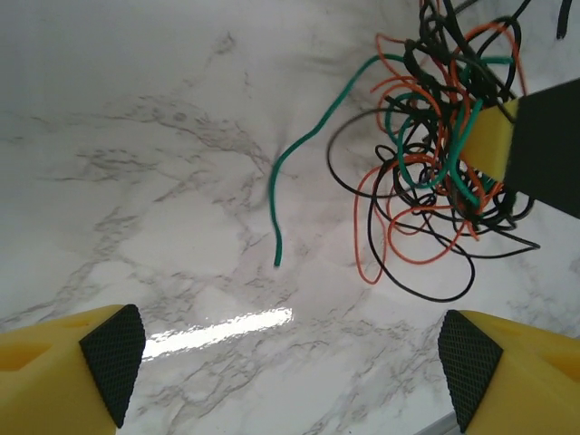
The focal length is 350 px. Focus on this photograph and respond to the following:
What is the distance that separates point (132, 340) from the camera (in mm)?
90

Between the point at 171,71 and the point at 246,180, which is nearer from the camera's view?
the point at 171,71

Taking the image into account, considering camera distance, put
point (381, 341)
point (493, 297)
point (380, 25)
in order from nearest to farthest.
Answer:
point (380, 25)
point (381, 341)
point (493, 297)

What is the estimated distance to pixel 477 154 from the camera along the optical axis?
0.528 feet

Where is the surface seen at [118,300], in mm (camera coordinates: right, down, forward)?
(-76, 37, 157)

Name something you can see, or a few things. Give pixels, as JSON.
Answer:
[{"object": "cables", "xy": [294, 147]}]

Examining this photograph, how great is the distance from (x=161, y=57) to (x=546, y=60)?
390mm

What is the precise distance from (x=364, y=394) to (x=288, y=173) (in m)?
0.168

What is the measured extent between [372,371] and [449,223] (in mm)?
132

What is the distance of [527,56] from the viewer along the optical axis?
33.9 centimetres

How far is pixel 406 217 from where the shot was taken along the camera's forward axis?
258mm

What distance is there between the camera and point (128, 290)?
0.523 ft

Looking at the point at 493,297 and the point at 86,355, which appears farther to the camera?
the point at 493,297

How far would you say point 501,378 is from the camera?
6.9 centimetres

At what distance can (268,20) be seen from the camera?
187mm

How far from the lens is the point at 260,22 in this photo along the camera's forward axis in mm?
184

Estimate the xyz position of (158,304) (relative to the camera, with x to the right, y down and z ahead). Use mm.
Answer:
(-62, 42, 167)

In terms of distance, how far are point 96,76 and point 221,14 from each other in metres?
0.068
